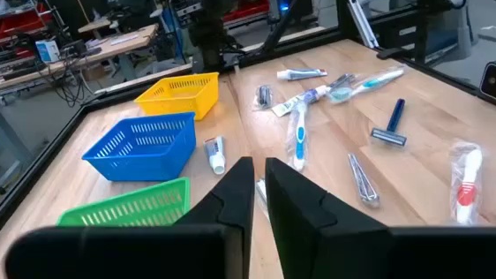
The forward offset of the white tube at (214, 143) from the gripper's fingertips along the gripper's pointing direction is 12.4 inches.
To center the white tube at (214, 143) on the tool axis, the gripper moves 1.6 inches left and 5.1 inches down.
